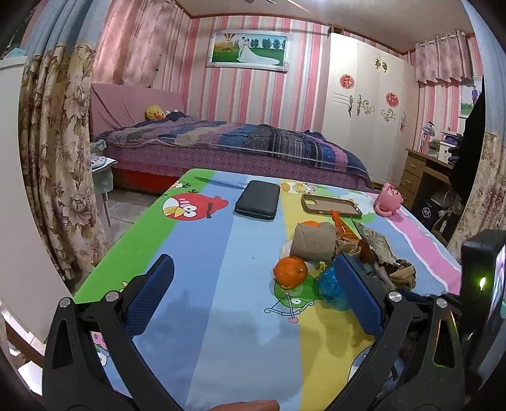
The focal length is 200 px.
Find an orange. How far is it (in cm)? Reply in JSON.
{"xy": [290, 272], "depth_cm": 21.6}
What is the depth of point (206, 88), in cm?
281.7
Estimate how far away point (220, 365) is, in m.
0.125
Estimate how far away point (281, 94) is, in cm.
276.4
